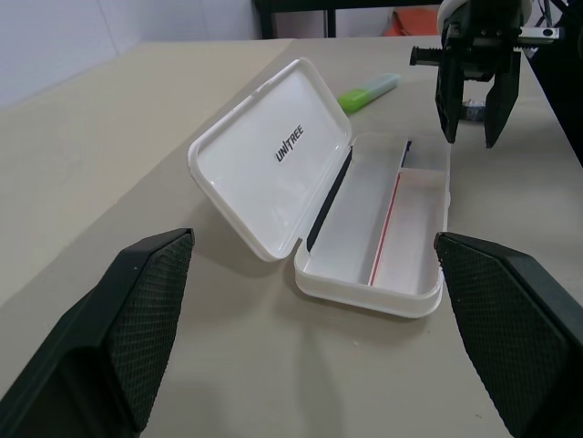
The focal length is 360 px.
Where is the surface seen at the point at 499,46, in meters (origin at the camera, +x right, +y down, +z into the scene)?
(0.148, -0.124, 0.249)

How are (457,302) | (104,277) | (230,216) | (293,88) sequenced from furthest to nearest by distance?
(293,88), (230,216), (457,302), (104,277)

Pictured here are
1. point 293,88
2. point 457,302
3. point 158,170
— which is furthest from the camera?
point 158,170

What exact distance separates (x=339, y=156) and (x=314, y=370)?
0.177 meters

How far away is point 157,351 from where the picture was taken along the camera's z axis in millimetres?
74

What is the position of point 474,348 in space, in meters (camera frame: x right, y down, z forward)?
(0.042, 0.029, 0.081)

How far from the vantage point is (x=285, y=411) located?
17.0 centimetres

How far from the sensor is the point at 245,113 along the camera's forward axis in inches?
8.70

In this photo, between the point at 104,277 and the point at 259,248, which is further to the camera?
the point at 259,248

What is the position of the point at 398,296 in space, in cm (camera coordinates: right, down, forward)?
(5.7, 4.0, 18.8)

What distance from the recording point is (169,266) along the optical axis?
83 millimetres

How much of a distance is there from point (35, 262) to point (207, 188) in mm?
197

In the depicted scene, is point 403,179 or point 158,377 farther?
point 403,179

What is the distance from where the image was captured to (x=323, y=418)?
0.166m

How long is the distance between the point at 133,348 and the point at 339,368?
0.469 feet

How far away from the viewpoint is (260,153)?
8.80 inches

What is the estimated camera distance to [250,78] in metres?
0.576

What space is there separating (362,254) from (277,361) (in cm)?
8.9

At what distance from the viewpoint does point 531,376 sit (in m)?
0.063

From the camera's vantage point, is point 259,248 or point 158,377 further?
point 259,248

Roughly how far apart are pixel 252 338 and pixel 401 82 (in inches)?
15.90

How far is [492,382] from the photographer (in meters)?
0.074

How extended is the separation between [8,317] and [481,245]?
0.973 feet
